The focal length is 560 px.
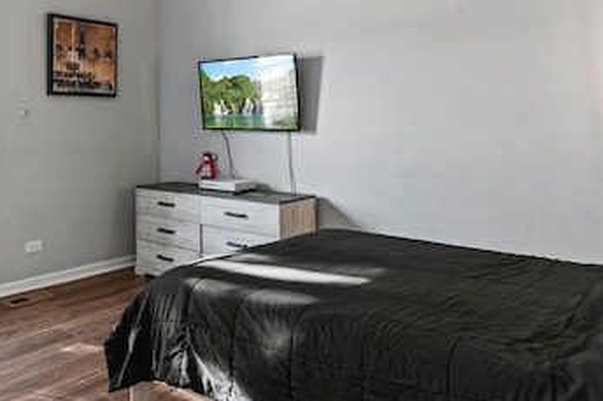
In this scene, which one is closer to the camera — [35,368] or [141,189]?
[35,368]

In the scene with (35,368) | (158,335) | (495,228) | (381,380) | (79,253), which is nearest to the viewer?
(381,380)

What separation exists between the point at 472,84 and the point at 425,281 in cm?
158

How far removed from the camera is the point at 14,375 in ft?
8.83

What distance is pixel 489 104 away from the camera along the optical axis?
11.1 feet

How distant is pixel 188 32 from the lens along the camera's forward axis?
15.2ft

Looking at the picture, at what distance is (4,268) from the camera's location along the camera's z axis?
3.84 m

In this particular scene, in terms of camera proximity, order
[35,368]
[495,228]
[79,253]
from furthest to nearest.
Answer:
[79,253] > [495,228] > [35,368]

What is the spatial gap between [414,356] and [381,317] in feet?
0.63

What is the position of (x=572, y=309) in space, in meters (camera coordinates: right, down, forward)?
(0.89, 0.35, 2.05)

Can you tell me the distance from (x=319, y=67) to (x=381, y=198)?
3.34 feet

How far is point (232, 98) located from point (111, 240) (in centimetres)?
157

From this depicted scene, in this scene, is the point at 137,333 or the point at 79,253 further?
the point at 79,253

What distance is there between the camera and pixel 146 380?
2384mm

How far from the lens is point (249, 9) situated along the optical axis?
4263 millimetres

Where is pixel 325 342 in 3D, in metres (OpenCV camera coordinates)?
(0.07, 0.45, 1.88)

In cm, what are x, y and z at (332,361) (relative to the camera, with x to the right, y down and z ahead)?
(9, 50, 185)

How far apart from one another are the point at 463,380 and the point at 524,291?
29.3 inches

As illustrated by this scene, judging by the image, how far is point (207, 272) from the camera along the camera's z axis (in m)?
2.38

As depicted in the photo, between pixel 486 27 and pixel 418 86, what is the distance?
52 centimetres

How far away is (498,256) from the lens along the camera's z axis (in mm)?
2800

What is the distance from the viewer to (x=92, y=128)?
4.34 metres

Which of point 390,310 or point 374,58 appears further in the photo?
point 374,58
